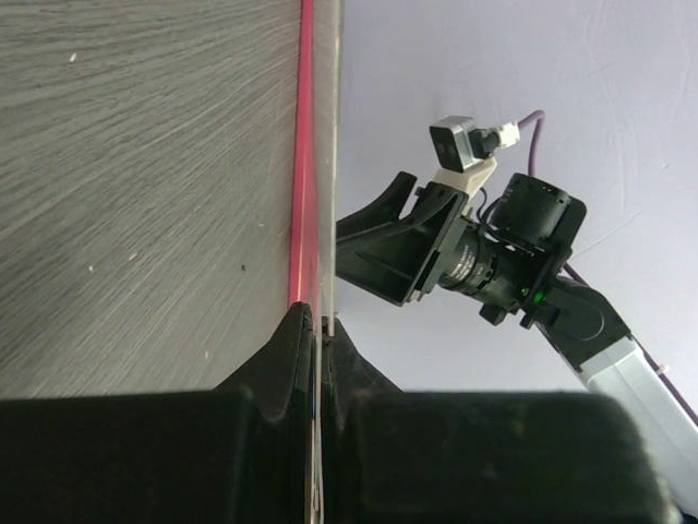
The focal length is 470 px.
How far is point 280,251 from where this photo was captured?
0.354m

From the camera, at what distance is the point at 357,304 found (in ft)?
2.429

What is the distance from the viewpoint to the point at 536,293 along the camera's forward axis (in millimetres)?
411

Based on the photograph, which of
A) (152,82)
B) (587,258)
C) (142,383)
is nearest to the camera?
(152,82)

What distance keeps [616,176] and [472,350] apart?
0.323 metres

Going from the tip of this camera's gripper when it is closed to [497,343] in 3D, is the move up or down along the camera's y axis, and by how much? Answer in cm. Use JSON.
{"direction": "down", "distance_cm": 10.6}

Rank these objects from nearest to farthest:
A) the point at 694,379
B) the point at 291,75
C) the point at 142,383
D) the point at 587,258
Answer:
the point at 142,383, the point at 291,75, the point at 587,258, the point at 694,379

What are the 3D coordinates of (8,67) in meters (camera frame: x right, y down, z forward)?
(-0.075, -0.043, 0.099)

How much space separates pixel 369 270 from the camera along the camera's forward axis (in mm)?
362

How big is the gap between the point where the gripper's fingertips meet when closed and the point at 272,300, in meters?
0.205

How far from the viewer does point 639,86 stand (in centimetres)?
52.4

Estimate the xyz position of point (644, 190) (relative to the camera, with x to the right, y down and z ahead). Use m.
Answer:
(0.356, -0.086, 0.581)

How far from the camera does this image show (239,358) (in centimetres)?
28.6

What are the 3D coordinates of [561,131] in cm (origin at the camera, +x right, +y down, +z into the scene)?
(24.7, -15.2, 55.8)

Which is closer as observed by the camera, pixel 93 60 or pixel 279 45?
pixel 93 60

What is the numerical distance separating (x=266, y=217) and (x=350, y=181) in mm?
324

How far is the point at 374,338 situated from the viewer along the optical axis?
770 mm

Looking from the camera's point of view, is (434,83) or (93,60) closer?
(93,60)

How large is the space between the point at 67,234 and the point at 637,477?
135 mm

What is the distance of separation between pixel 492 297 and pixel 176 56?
13.17 inches

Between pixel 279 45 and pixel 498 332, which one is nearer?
pixel 279 45

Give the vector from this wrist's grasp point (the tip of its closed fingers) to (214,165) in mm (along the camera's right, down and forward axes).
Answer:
(-52, -63, 65)

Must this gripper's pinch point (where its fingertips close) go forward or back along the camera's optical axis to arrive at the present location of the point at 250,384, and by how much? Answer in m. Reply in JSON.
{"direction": "back", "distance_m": 0.065}

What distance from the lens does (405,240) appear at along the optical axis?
36.0cm

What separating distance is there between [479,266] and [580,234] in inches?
11.20

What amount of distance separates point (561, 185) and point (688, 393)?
1.305 feet

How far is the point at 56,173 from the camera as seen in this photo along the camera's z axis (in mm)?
118
